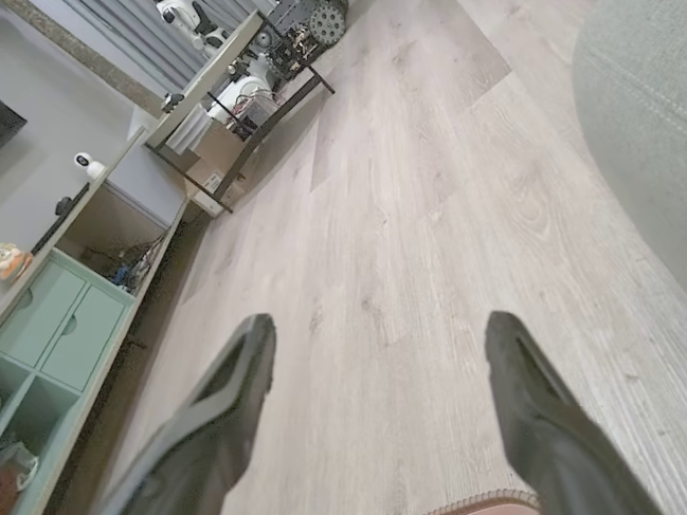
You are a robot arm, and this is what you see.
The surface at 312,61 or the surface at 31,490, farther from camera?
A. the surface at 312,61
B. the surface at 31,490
A
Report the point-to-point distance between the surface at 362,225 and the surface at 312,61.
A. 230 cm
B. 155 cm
A
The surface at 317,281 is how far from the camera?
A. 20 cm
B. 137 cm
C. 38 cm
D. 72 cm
B
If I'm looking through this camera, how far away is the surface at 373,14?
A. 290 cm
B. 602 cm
A
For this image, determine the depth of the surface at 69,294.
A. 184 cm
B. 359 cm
A
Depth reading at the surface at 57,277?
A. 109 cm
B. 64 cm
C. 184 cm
C
